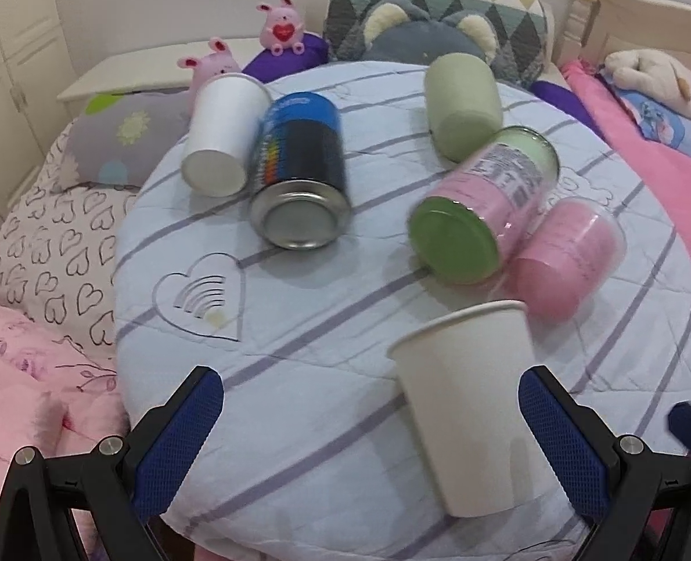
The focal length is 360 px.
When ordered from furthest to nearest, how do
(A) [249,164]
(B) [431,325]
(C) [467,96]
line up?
(C) [467,96] → (A) [249,164] → (B) [431,325]

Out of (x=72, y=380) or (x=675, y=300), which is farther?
(x=72, y=380)

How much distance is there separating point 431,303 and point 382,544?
145 millimetres

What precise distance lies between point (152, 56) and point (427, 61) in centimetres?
109.7

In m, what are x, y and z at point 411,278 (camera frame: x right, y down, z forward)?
(0.043, -0.001, 0.229)

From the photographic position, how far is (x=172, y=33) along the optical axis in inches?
43.31

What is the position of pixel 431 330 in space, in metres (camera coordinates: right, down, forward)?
(0.035, 0.021, 0.142)

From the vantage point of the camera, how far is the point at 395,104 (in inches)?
14.07

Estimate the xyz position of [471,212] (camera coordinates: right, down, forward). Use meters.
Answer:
(0.067, -0.036, 0.181)

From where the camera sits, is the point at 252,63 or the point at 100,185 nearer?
the point at 252,63

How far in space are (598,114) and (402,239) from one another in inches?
35.67

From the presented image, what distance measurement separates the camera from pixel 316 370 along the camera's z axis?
0.630 ft

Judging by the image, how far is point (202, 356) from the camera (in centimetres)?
19.3

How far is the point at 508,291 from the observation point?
225 mm

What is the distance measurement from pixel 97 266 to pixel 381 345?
2.765 ft

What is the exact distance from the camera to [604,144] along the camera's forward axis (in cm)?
35.3

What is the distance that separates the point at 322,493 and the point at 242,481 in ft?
0.14

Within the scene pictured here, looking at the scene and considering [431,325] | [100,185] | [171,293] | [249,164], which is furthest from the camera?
[100,185]

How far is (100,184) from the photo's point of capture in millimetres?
892

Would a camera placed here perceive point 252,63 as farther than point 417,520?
Yes

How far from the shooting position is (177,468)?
0.259 ft

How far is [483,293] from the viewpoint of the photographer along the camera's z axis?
0.22 meters

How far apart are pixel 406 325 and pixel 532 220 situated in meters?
0.11
